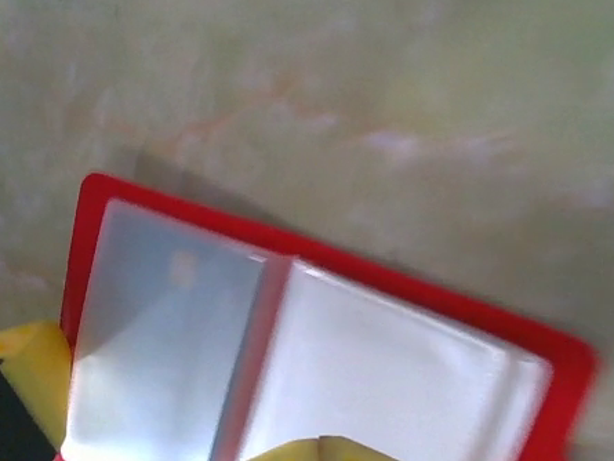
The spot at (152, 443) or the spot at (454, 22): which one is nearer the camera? the spot at (454, 22)
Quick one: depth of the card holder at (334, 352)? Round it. 15 centimeters
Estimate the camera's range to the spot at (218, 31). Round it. 17 centimeters
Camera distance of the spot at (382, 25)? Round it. 15 centimeters
